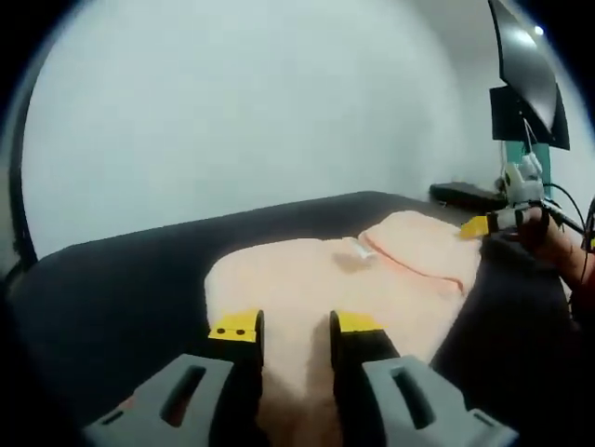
The camera is separated from the peach towel at (316, 279) by 0.157 metres.
The camera is separated from the surface at (386, 308) by 0.131 metres.
The camera is separated from the surface at (236, 140) by 0.422 metres.
The camera is separated from the surface at (249, 112) by 0.415 metres.
